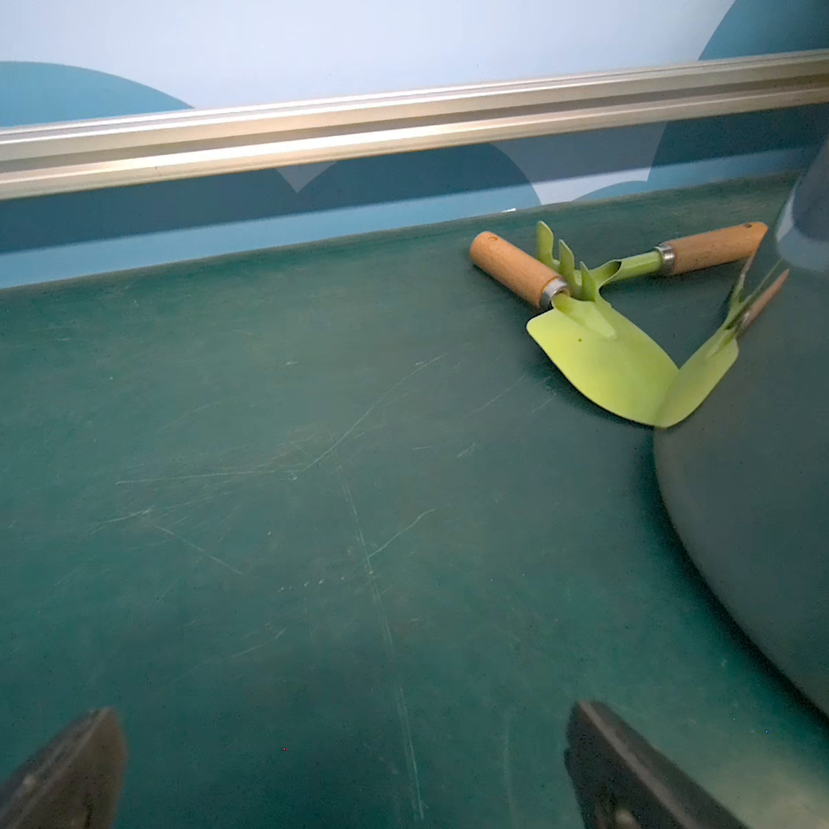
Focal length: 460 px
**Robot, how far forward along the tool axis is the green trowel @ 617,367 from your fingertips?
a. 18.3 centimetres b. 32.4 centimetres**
a

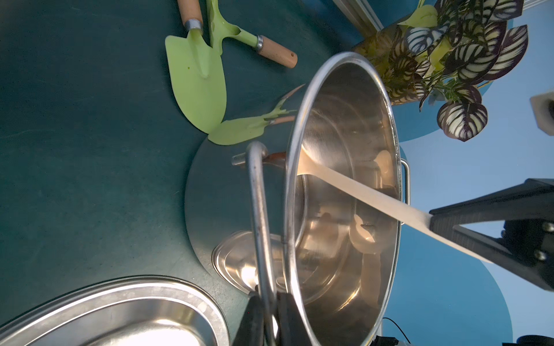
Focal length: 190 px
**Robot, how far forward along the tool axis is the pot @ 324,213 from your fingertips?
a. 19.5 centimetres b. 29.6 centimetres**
a

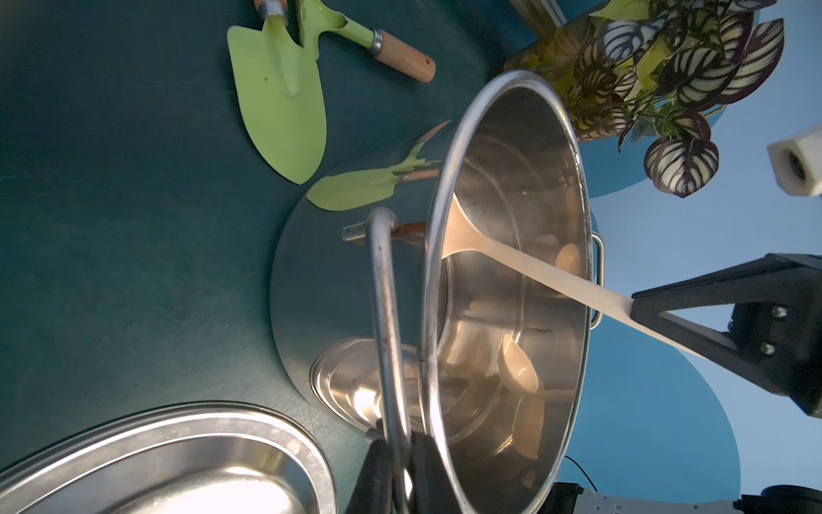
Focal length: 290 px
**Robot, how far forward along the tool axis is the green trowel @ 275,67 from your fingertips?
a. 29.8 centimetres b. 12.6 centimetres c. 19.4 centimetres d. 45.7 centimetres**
c

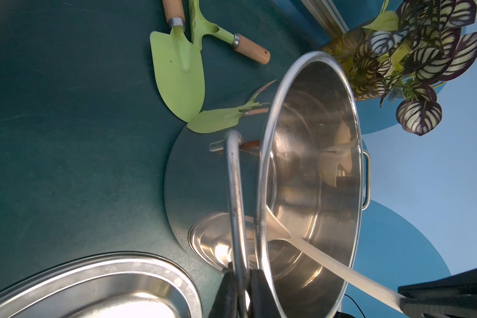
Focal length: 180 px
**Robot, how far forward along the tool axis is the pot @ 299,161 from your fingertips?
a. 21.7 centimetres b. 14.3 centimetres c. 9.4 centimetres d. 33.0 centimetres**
a

